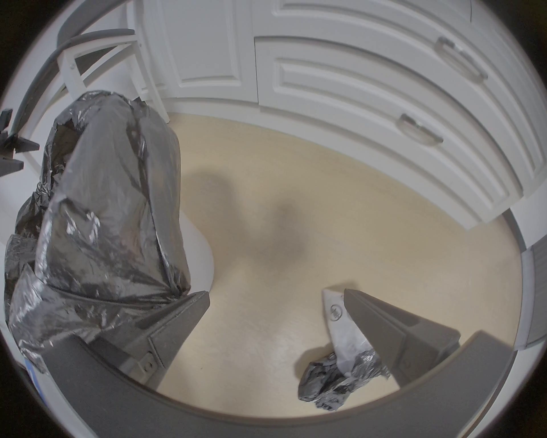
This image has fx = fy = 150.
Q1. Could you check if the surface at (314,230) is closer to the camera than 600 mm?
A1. Yes

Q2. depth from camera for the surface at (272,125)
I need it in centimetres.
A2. 40.5

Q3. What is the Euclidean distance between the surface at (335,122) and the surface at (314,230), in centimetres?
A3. 26.5

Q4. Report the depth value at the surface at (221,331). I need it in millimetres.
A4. 200

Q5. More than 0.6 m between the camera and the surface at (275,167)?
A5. No

